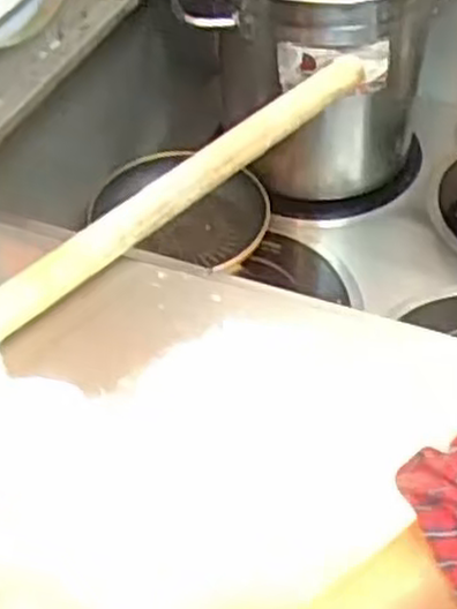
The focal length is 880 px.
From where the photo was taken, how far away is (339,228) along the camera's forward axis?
123.9 centimetres

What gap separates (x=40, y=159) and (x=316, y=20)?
462 millimetres

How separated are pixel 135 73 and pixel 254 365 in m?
0.790

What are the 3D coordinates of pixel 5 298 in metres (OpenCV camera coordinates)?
(-0.172, -0.005, 0.688)

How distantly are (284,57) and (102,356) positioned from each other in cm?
58.3

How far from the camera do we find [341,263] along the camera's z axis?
1.200 metres

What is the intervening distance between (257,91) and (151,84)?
0.259 metres

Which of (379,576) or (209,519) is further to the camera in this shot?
(209,519)

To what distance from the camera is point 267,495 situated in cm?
62.9

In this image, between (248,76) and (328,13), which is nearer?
(328,13)

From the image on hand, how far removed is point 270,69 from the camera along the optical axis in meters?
1.479

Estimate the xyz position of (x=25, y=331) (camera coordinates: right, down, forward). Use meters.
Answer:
(-0.156, 0.021, 0.689)

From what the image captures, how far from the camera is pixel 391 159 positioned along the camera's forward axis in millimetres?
1252

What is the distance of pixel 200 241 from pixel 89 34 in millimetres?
330

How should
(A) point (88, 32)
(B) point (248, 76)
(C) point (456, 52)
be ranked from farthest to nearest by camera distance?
(B) point (248, 76) > (C) point (456, 52) > (A) point (88, 32)

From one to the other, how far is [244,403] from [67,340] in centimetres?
14.6

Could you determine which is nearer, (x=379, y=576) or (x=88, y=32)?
(x=379, y=576)

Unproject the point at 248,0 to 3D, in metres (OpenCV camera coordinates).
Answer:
(0.027, -0.389, 1.136)

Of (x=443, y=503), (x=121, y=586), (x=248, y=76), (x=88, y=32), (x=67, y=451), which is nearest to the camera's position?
(x=443, y=503)

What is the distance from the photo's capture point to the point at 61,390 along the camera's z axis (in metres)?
0.672

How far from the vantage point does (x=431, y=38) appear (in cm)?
120.4

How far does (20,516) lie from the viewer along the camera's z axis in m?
0.594

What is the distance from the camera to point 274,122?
2.666 ft
